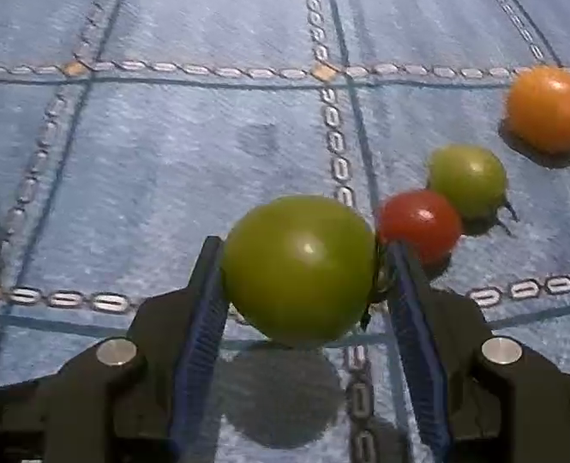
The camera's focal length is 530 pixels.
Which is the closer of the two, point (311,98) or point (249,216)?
Point (249,216)
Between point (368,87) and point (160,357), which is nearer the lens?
Point (160,357)
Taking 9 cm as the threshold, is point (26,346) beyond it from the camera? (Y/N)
Y
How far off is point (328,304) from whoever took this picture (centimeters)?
10.7 cm
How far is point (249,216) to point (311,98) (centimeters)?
14.1 cm
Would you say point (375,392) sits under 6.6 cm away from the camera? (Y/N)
N
